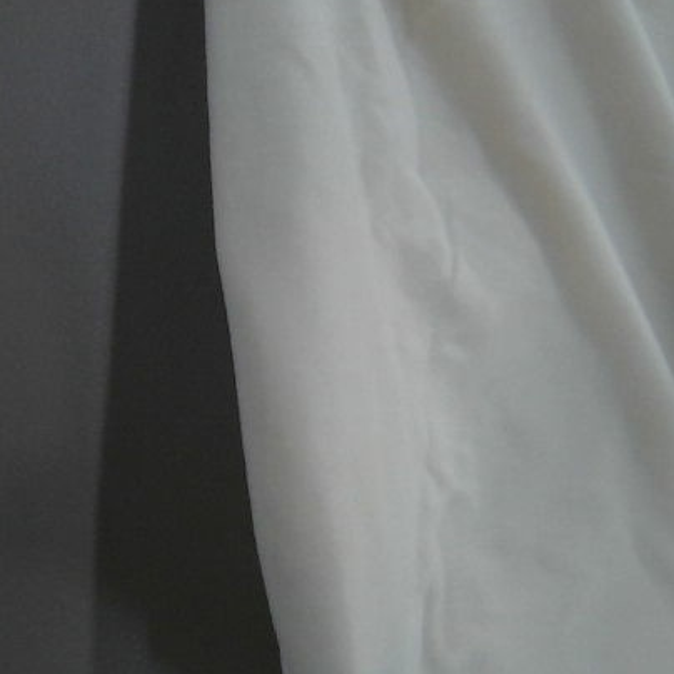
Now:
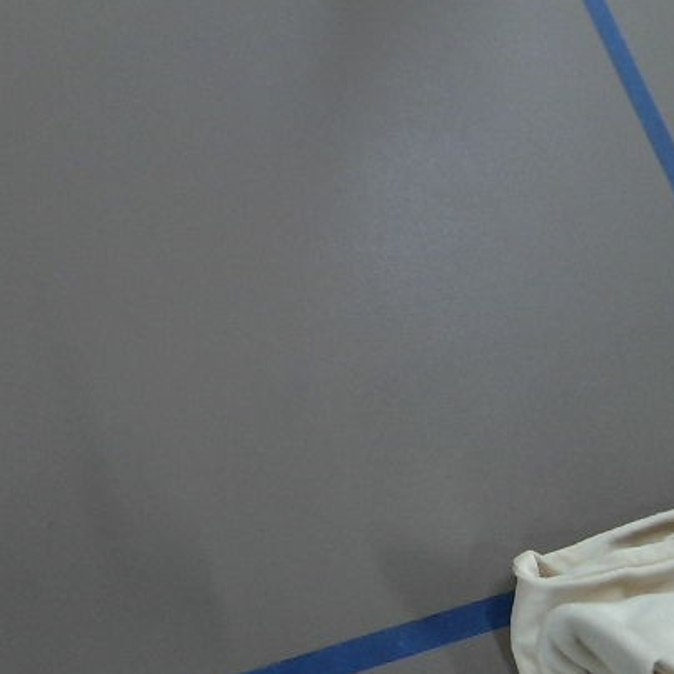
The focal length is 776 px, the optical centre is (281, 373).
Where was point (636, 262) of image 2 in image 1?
out of view
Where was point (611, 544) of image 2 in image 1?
out of view
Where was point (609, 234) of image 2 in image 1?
out of view
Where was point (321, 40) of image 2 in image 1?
out of view
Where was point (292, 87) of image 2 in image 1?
out of view
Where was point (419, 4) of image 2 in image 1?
out of view
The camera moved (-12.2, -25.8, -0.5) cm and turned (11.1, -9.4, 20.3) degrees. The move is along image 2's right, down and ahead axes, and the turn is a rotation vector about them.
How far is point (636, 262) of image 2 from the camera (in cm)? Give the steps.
Same point in image 1: out of view, so can't triangulate
Depth: about 29.6 cm
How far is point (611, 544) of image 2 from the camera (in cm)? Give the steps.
Same point in image 1: out of view, so can't triangulate
Depth: about 26.0 cm
